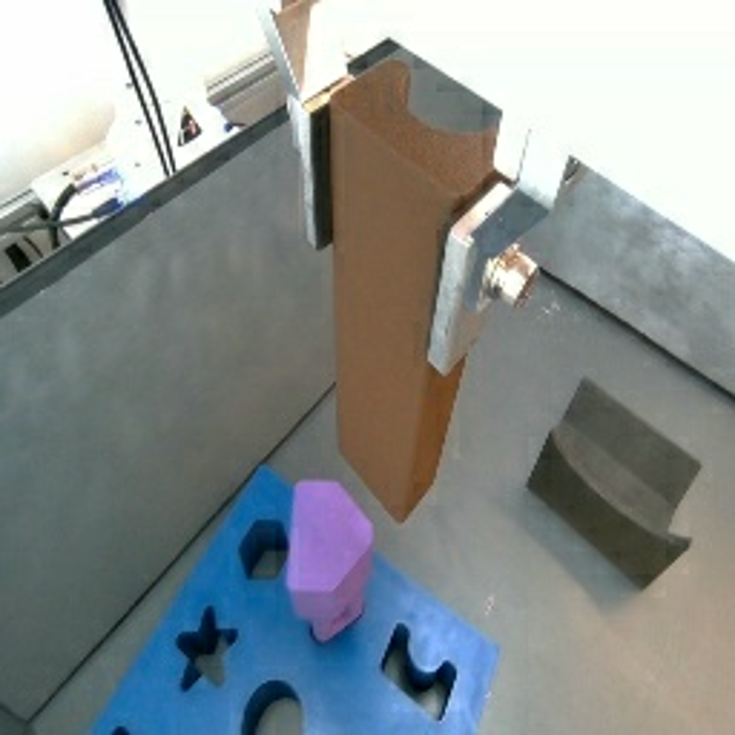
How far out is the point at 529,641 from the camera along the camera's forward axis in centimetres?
38.2

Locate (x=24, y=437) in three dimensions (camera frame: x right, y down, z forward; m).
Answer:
(-0.264, 0.040, 0.351)

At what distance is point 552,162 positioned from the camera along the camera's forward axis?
91 millimetres

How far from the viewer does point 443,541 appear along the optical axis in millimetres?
426

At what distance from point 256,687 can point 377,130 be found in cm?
30.8

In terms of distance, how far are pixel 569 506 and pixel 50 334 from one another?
1.532 ft

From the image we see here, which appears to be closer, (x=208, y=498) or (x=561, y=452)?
(x=561, y=452)

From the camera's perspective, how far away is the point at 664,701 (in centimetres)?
35.9

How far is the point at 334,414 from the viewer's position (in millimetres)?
495

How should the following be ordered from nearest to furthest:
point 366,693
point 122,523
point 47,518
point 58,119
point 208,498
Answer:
point 366,693 < point 47,518 < point 122,523 < point 208,498 < point 58,119

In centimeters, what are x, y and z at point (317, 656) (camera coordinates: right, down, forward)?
(-3.1, 15.9, 33.2)

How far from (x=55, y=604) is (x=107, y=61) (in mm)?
713

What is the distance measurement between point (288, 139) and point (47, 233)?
0.457 meters

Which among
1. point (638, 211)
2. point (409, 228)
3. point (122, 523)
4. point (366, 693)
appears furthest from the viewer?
point (638, 211)

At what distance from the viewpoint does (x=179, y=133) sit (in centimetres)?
55.5

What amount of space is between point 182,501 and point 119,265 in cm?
16.8

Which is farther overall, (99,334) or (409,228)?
(99,334)

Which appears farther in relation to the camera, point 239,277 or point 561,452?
point 239,277

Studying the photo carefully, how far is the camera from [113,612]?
0.383 metres

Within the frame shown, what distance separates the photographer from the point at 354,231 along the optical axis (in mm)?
150

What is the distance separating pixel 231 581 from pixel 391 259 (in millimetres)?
288

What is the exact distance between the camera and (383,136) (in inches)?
4.83

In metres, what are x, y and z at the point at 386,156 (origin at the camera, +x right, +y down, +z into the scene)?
(0.007, -0.044, 0.123)
